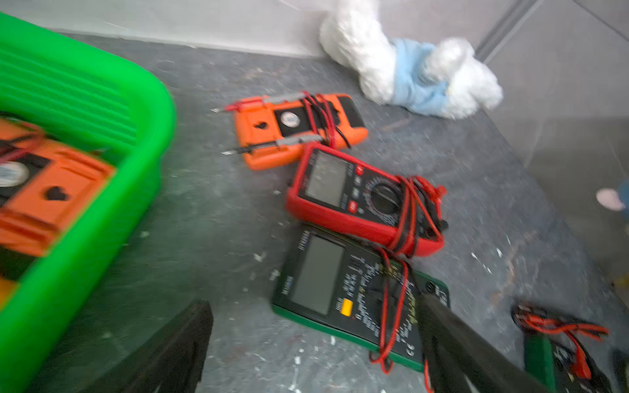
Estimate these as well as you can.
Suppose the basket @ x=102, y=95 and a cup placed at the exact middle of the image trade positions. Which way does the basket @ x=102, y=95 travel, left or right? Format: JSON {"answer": "right"}
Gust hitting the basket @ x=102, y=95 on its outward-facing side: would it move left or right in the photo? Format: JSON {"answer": "right"}
